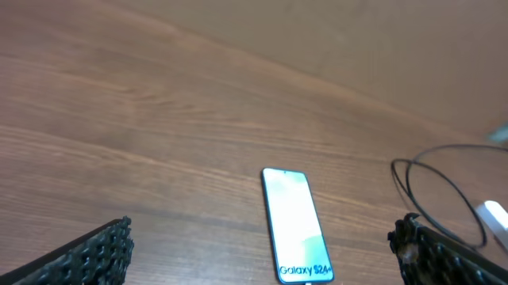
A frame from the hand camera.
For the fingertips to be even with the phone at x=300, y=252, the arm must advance 156 millimeters.
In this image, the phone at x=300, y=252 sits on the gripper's right.
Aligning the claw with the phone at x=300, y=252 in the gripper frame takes 57 millimeters right and 190 millimeters down.
